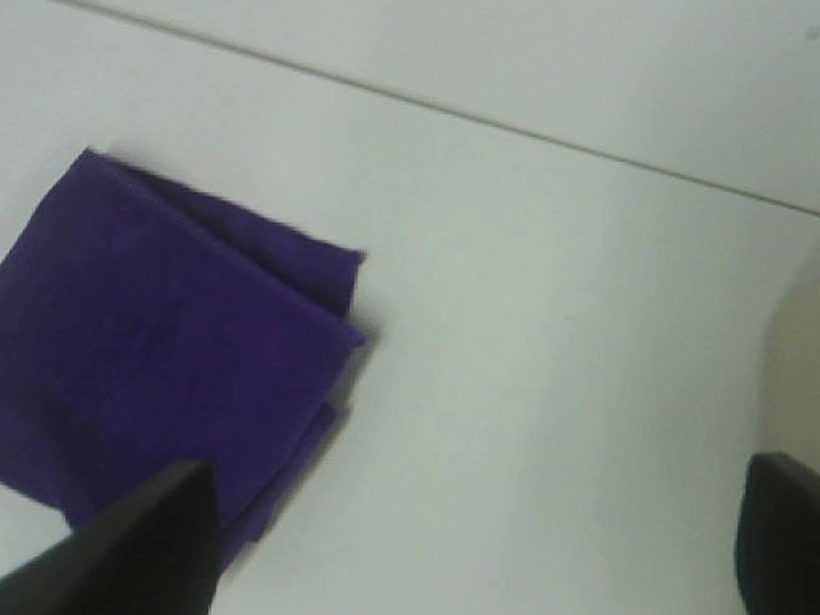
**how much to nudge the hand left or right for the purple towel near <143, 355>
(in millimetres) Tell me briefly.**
Probably 145 mm left.

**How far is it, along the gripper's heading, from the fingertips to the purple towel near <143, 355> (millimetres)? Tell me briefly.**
Around 232 mm forward.

